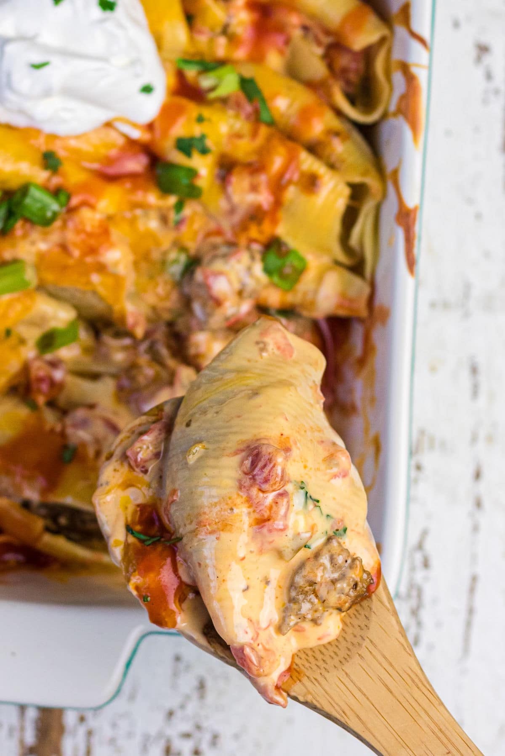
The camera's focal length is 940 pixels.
Operator: Does the ground beef filling at 325,584 measure wider than 3 centimeters across?
Robot: no
Operator: What is the longest dimension of the ground beef filling at 325,584?
Robot: Estimated 2.7 centimeters.
